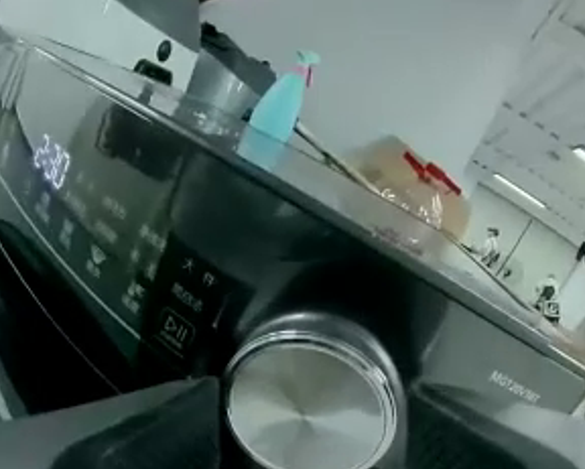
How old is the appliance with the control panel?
The photo does not show how old the appliance is.
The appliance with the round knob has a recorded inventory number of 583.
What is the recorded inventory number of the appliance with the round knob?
583
Which of point x=285, y=301 or point x=92, y=88 is the shorter distance from the camera? Answer in a sentence.
Point x=285, y=301 and point x=92, y=88 differ in depth, and the closer of them is point x=285, y=301.
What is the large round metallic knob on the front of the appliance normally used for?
Selecting settings or programmes
Which has the larger depth value, point x=494, y=65 or point x=149, y=441? Answer in a sentence.
Comparing point x=494, y=65 with point x=149, y=441, the object at greater depth is point x=494, y=65.
In this picture, how far from the camera is the dial at x=315, y=398 in centimeters? Answer in a sentence.
The dial at x=315, y=398 is at a depth of 9.7 centimeters.
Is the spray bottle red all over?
No, it is not.
